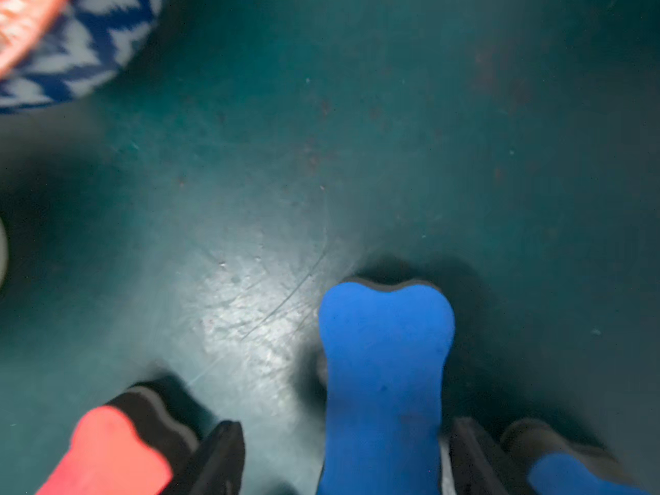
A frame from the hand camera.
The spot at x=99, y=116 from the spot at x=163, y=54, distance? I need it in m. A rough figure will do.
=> about 0.03 m
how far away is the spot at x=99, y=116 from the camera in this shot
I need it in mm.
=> about 133 mm
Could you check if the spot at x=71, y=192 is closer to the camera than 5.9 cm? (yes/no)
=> no
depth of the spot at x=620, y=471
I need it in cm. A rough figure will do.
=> about 9 cm
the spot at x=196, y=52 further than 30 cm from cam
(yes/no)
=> no
